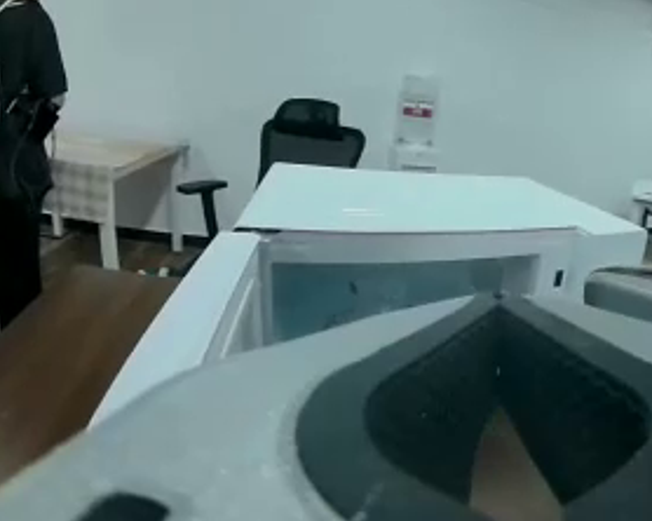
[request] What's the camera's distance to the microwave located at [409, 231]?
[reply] ~33 centimetres.
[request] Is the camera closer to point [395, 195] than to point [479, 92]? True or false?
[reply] True.
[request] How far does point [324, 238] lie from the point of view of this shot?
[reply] ~33 centimetres.
